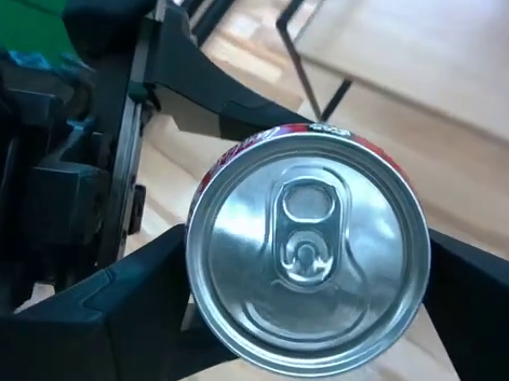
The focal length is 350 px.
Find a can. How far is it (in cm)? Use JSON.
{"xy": [309, 249], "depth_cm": 7.9}
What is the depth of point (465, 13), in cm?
27.6
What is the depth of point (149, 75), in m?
0.119
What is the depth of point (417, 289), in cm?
8.0
